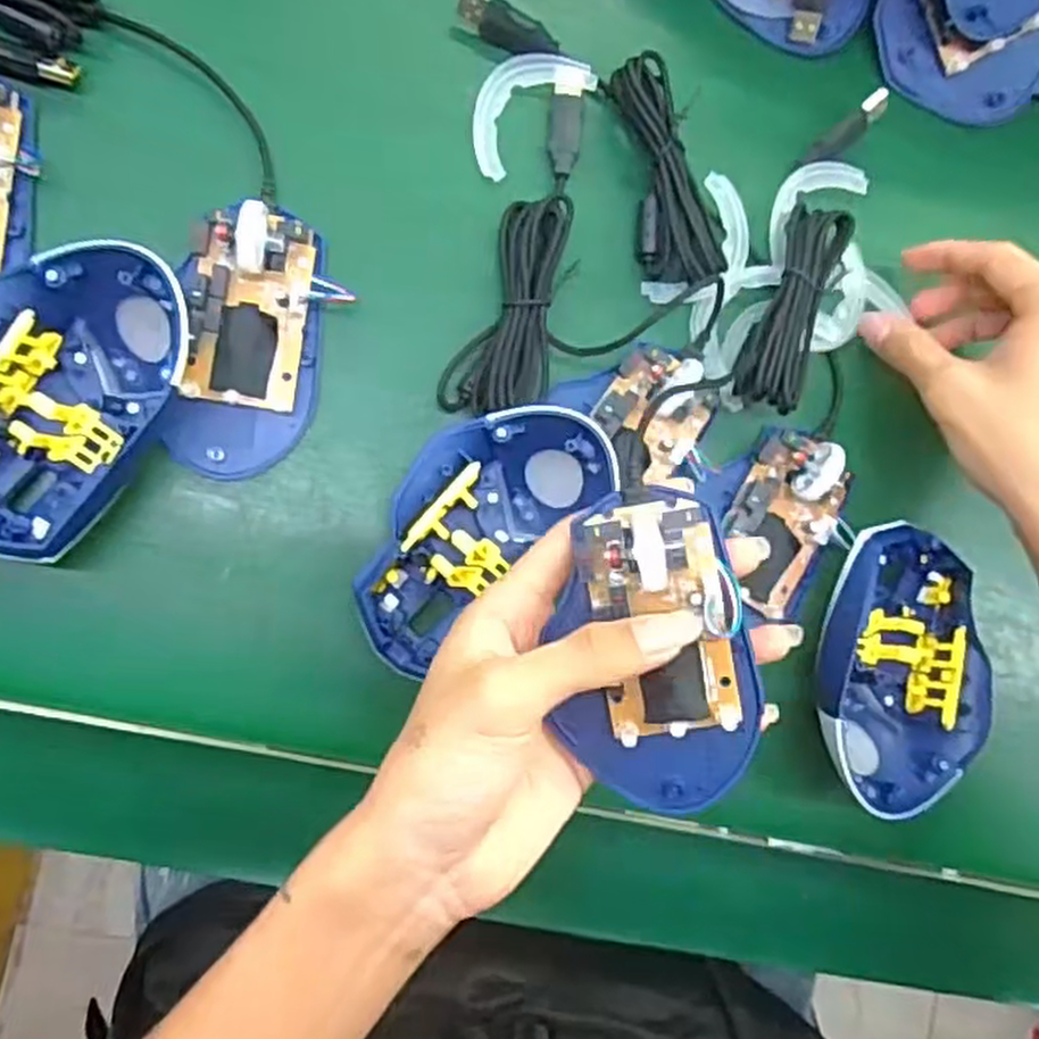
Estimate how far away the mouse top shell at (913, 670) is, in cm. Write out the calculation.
Edges: (870, 527), (927, 810)
Actual size ≈ 12.8 cm
Size in the image = sqrt((927 - 870)^2 + (810 - 527)^2) = 289 px
Focal length ≈ 870 px
Distance from the camera = focal length * actual size / size in the image = 870 * 12.8 / 289 = 38.5 cm
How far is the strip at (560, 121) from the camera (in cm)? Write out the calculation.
Edges: (555, 54), (555, 177)
Actual size ≈ 5.4 cm
Size in the image = 177 - 54 = 123 px
Distance from the camera = focal length * actual size / size in the image = 870 * 5.4 / 123 = 38.2 cm
